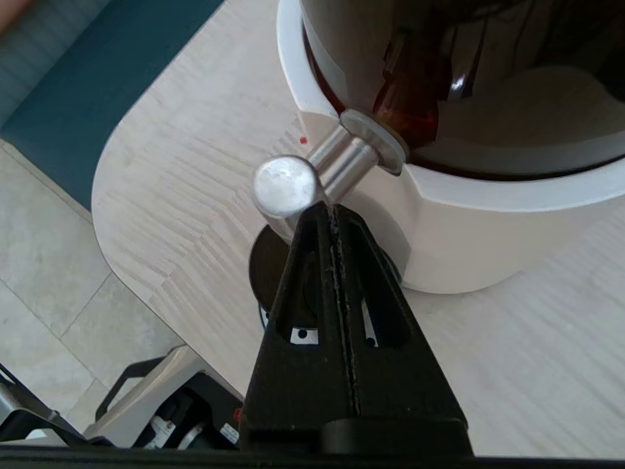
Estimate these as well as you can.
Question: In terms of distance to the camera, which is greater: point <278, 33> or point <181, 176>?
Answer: point <181, 176>

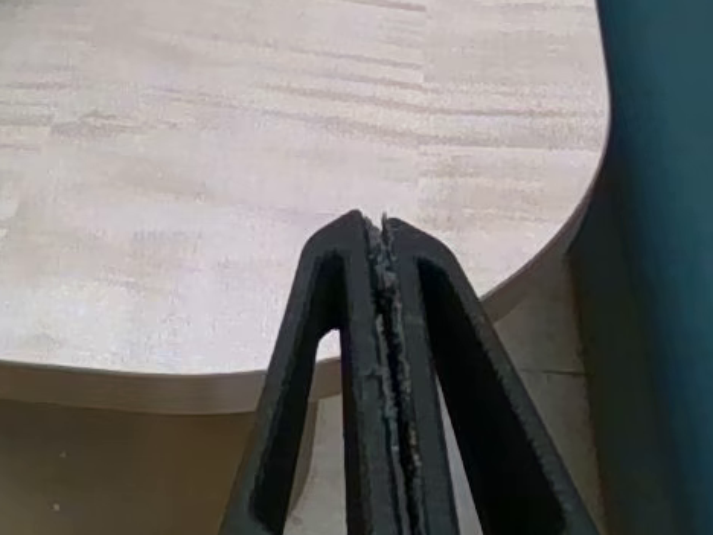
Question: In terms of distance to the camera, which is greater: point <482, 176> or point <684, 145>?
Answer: point <684, 145>

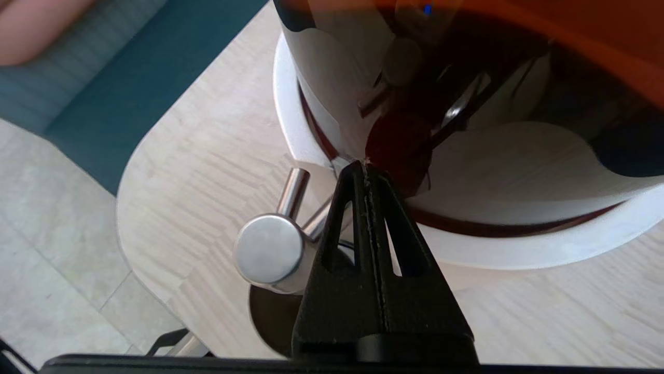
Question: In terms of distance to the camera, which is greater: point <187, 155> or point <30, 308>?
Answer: point <30, 308>

